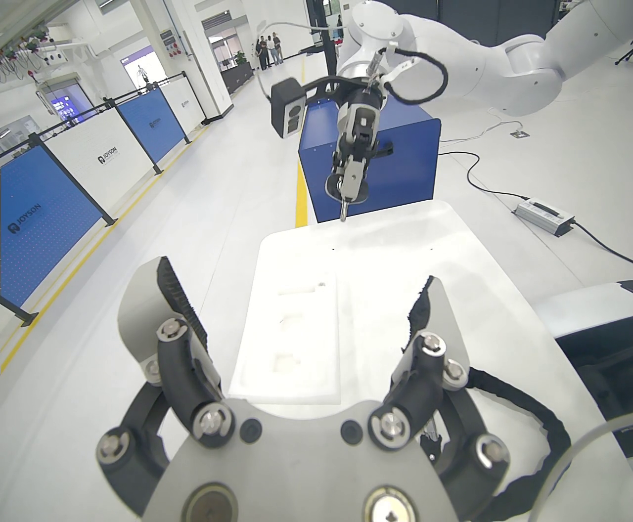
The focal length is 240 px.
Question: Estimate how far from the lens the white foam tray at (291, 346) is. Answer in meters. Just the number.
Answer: 0.471

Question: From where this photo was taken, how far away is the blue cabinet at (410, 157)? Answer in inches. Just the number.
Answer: 27.5

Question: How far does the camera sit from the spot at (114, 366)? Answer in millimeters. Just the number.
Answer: 1333

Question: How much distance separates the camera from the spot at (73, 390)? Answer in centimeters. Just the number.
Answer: 128.3

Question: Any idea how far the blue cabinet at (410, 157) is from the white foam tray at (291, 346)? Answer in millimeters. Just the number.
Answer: 640

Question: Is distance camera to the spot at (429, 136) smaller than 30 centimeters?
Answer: No.

